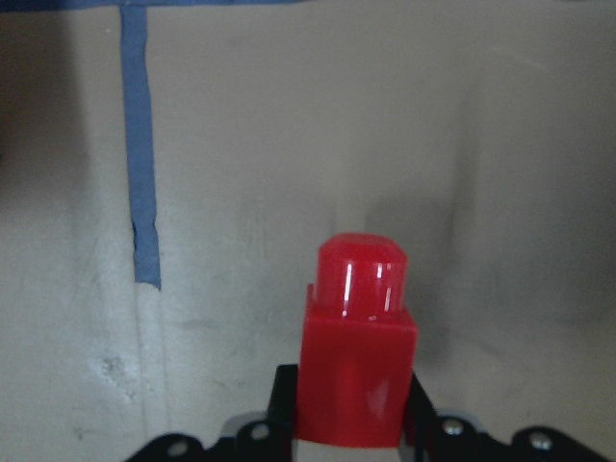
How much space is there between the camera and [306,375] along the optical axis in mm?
129

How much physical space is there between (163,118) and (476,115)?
0.358 feet

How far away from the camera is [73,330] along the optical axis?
0.587 feet

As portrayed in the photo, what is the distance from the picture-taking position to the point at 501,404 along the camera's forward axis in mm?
169

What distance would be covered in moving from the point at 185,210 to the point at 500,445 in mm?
125

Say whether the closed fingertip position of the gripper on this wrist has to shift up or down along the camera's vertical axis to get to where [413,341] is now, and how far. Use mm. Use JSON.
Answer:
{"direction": "up", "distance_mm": 27}

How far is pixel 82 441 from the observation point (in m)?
0.189

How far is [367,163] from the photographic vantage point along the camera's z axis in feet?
0.513

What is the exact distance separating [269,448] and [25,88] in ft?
0.493

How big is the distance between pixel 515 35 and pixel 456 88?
0.024 m

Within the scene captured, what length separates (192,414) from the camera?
182 mm

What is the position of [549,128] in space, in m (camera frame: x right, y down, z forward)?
(0.080, -0.035, 0.149)

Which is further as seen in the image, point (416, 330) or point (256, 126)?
point (256, 126)

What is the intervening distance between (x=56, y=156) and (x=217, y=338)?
91 millimetres

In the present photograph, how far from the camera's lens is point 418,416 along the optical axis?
4.80 inches

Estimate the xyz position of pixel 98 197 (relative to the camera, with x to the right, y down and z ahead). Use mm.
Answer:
(-79, -13, 167)

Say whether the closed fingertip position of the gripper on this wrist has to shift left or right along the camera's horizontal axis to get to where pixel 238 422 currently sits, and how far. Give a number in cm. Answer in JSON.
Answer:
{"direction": "left", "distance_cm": 4.1}

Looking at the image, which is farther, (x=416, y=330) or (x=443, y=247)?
(x=443, y=247)

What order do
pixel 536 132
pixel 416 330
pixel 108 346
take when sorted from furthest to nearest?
pixel 108 346 → pixel 536 132 → pixel 416 330

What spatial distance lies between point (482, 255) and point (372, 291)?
5.3cm

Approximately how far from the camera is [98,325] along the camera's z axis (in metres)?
0.178

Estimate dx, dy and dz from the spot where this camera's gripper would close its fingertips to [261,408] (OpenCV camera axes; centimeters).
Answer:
(-3.1, 1.3, 1.8)

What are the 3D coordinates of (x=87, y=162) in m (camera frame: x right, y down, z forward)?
(-0.082, -0.026, 0.165)

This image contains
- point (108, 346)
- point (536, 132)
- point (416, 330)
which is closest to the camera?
point (416, 330)

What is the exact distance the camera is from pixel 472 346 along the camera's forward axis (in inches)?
6.53

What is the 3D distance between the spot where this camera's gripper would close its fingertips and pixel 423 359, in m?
0.033
